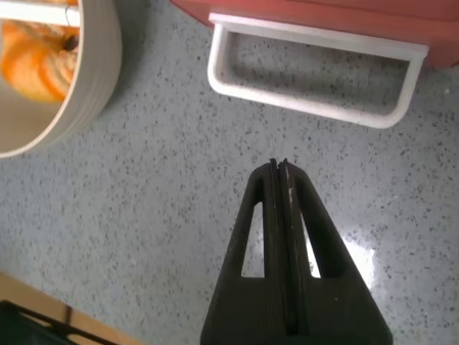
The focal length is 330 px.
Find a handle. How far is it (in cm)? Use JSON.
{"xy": [346, 41], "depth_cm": 21.4}
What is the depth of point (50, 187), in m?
0.38
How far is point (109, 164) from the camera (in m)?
0.35
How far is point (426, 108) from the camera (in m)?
0.26
